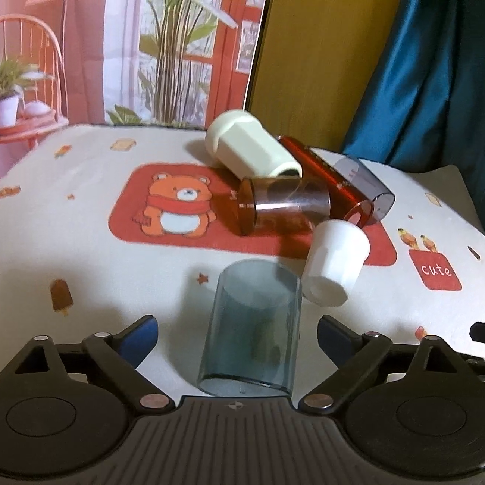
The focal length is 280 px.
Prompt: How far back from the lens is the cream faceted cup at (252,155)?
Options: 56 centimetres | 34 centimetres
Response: 34 centimetres

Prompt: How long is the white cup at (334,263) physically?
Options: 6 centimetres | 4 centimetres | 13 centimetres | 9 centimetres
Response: 9 centimetres

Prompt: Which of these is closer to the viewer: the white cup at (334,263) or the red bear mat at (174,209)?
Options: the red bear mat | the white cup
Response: the white cup

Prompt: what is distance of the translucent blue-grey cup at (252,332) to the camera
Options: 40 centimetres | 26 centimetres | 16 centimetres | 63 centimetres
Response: 16 centimetres

